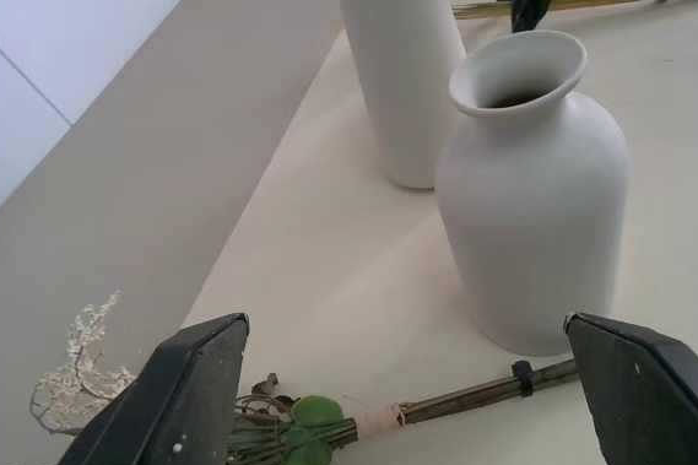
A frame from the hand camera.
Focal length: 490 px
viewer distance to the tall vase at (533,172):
0.17 m.
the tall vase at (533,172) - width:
0.07 m.
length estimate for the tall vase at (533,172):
0.15 m.
